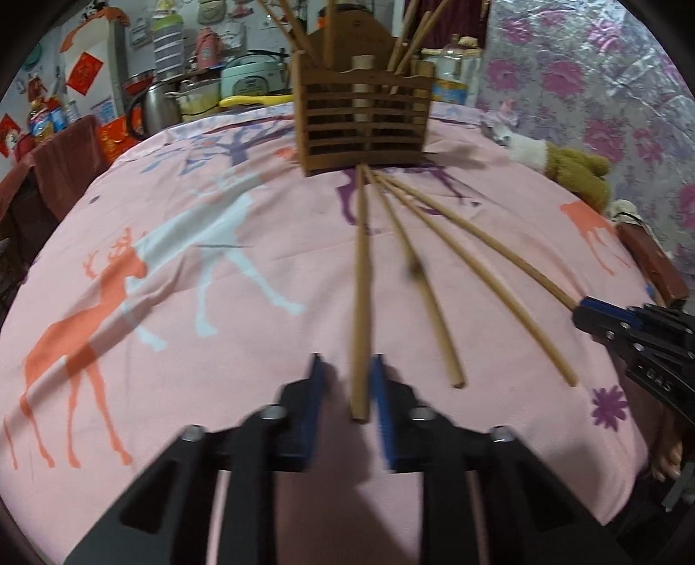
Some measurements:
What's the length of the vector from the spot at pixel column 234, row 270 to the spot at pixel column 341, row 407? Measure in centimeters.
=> approximately 11.1 cm
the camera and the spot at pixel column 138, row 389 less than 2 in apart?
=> no
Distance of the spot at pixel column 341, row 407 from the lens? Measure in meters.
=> approximately 0.112 m
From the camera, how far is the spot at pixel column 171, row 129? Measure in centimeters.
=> approximately 40.2 cm
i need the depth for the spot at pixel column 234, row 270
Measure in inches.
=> approximately 6.5 in
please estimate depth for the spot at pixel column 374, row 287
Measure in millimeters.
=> approximately 159 mm
